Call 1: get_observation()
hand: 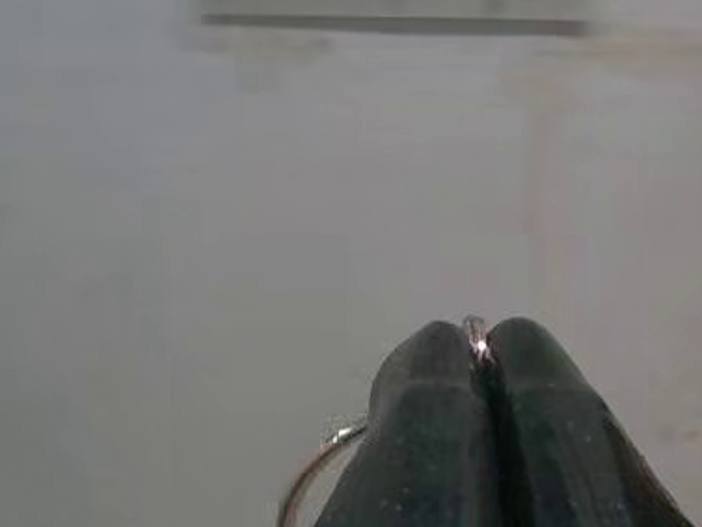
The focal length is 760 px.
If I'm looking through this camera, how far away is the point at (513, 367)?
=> roughly 3.1 in
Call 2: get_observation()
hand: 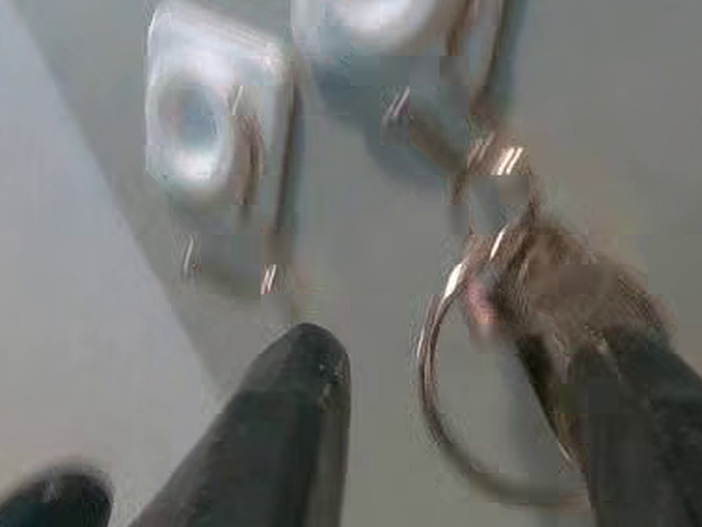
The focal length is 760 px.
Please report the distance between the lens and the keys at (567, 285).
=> roughly 4.7 in
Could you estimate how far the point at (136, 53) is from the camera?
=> roughly 7.3 in
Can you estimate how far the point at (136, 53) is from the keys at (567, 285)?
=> roughly 4.8 in
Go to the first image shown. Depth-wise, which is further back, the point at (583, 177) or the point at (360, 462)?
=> the point at (583, 177)
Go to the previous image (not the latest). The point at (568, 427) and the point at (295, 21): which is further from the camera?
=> the point at (295, 21)
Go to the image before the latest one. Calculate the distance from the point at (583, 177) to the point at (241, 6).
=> roughly 11.9 in
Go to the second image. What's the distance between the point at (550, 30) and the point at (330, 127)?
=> roughly 2.0 in
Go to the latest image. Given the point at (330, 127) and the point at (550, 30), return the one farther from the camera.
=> the point at (330, 127)
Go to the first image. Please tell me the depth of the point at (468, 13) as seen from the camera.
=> roughly 22.8 in
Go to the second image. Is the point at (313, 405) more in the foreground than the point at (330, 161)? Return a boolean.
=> true
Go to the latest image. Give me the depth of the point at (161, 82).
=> roughly 6.9 in
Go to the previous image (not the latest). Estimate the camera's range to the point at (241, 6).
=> roughly 23.4 in
